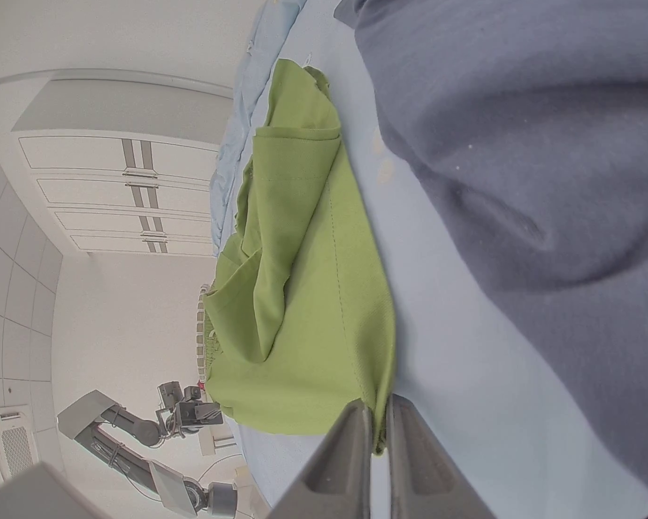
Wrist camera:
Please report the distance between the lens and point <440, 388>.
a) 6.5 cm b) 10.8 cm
a)
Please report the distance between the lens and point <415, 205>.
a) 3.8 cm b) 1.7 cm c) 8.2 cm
c)
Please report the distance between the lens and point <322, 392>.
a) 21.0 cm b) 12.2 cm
b)
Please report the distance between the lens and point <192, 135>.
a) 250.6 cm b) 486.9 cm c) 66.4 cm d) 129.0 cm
d)
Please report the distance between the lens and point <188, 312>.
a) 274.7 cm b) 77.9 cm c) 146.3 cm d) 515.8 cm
a)
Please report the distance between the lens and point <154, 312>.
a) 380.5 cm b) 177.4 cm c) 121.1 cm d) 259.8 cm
d)
